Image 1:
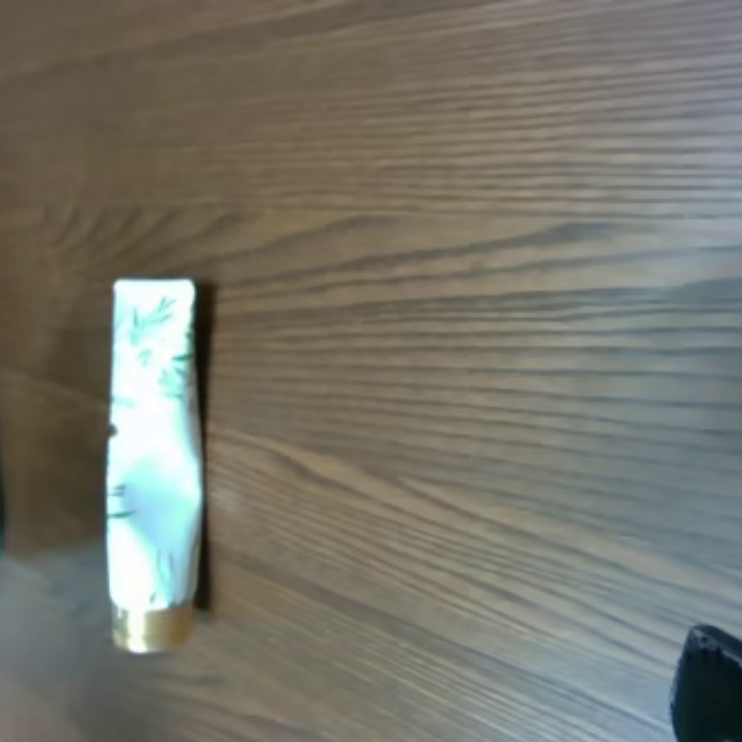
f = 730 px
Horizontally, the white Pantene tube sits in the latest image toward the left.
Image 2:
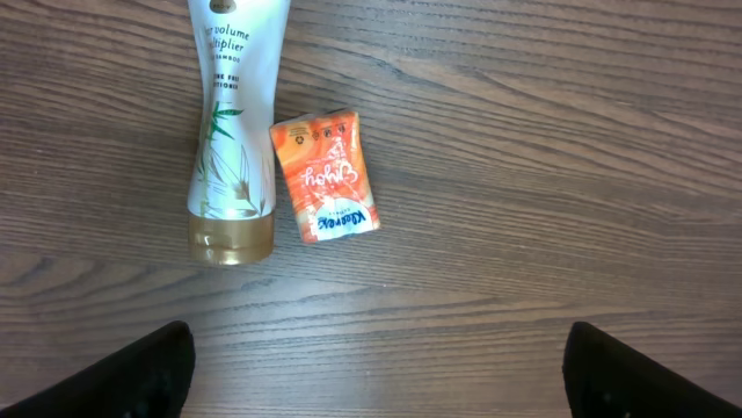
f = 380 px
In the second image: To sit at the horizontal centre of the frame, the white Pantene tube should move right.
